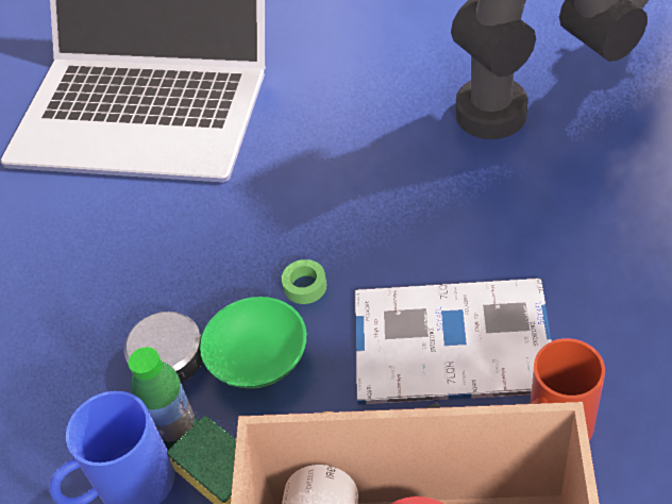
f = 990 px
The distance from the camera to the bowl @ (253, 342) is 1.13 m.
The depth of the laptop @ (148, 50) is 1.44 m.
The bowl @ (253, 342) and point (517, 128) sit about 0.45 m from each other.
